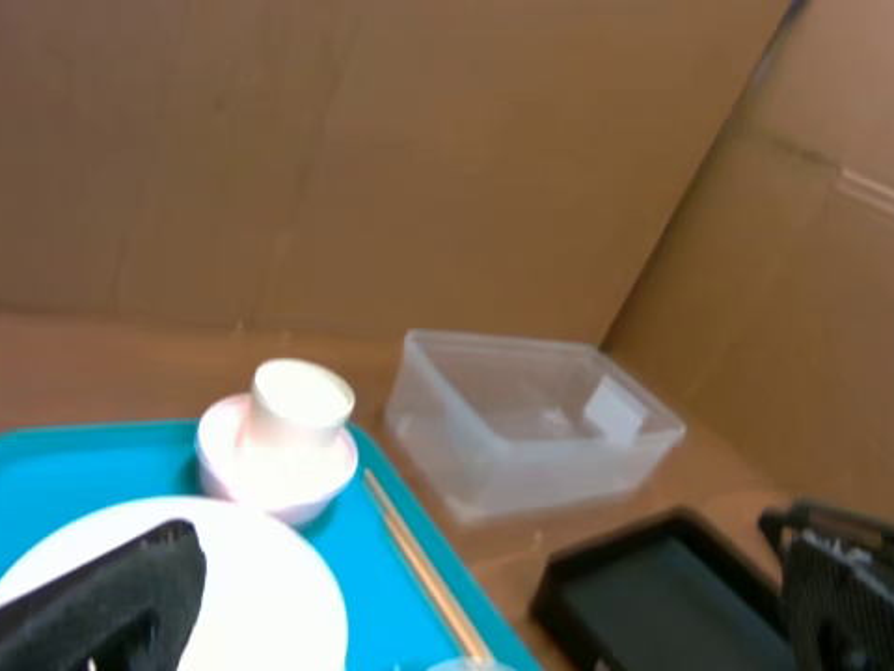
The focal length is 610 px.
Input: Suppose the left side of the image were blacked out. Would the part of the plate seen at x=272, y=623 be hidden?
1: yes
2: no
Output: 1
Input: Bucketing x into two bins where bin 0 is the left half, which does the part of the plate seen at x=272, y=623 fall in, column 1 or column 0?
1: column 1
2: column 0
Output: 2
